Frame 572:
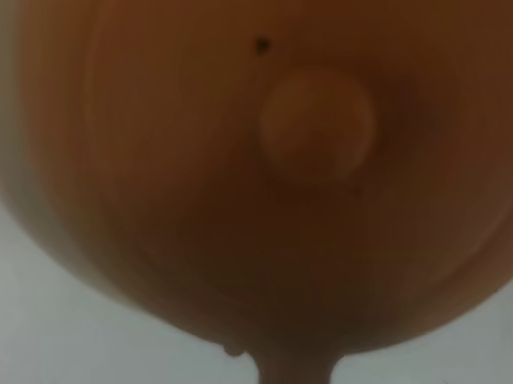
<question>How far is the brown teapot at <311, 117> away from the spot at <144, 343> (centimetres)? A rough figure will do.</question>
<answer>7 cm</answer>
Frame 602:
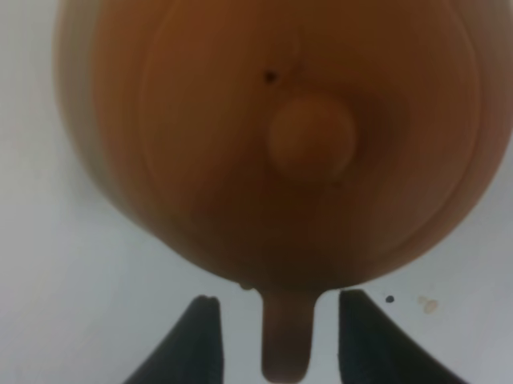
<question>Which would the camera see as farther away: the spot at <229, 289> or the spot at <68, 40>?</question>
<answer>The spot at <229, 289></answer>
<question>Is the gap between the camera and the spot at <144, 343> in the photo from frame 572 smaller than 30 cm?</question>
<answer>Yes</answer>
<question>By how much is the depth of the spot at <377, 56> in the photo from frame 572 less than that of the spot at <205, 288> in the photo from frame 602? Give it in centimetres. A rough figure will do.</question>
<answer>2 cm</answer>
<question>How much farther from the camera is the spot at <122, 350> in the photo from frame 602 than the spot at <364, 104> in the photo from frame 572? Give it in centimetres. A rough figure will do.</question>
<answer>3 cm</answer>
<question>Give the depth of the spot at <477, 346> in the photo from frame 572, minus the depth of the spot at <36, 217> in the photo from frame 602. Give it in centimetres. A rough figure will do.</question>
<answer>3 cm</answer>
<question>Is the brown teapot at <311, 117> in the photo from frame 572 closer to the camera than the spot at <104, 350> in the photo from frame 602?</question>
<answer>Yes</answer>
